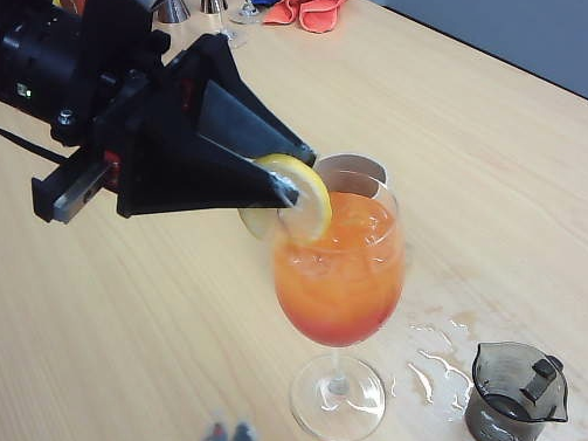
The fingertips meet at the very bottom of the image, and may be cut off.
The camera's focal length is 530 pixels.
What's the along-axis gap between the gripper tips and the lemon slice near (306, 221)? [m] 0.174 m
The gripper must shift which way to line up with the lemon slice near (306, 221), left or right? right
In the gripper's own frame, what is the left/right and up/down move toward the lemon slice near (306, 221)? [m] 0.018 m to the right, then 0.060 m down
